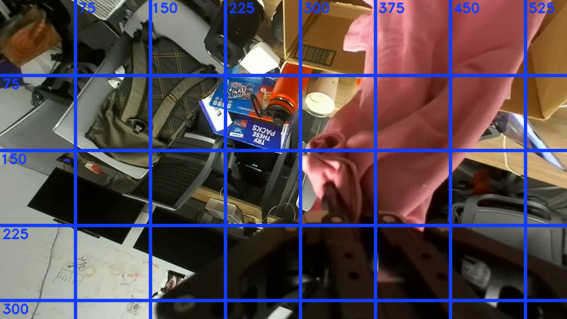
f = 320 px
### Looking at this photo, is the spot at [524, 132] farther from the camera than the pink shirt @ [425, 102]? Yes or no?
yes

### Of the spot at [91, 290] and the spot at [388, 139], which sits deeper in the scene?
the spot at [91, 290]

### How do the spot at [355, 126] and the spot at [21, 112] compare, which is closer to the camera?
the spot at [355, 126]

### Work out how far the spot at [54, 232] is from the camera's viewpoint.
about 2.81 m

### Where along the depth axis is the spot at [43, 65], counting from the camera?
about 2.78 m

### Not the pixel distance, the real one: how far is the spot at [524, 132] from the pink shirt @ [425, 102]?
about 0.78 m

